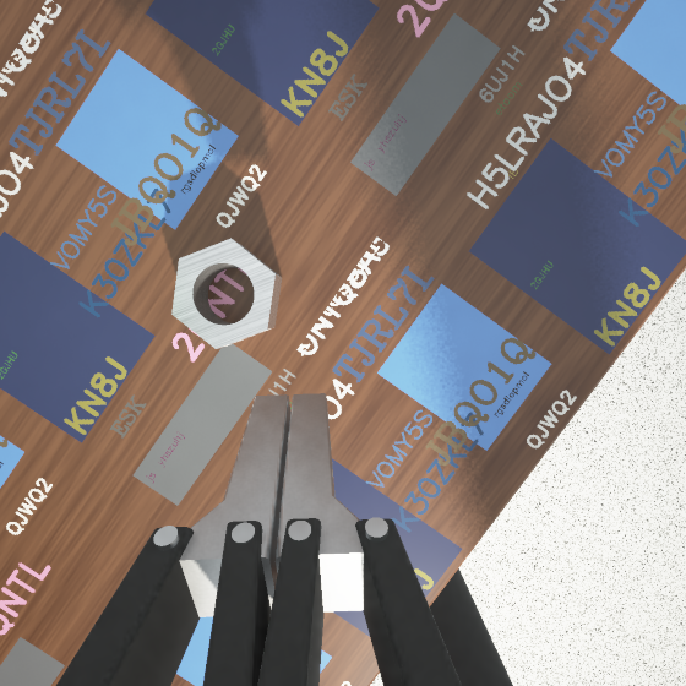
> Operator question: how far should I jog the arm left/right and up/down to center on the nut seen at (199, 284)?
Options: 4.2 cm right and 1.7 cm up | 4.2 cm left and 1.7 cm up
4.2 cm left and 1.7 cm up
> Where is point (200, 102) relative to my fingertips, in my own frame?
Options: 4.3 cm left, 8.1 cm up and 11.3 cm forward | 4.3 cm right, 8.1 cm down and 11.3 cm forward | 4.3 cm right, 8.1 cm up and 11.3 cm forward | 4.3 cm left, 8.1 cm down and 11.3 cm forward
4.3 cm left, 8.1 cm up and 11.3 cm forward
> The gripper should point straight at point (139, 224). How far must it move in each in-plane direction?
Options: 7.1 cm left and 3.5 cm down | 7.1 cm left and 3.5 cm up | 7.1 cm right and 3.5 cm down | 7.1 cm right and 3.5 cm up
7.1 cm left and 3.5 cm up
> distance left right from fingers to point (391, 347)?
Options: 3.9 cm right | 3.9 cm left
3.9 cm right
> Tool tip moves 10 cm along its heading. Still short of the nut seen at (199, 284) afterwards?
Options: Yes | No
No
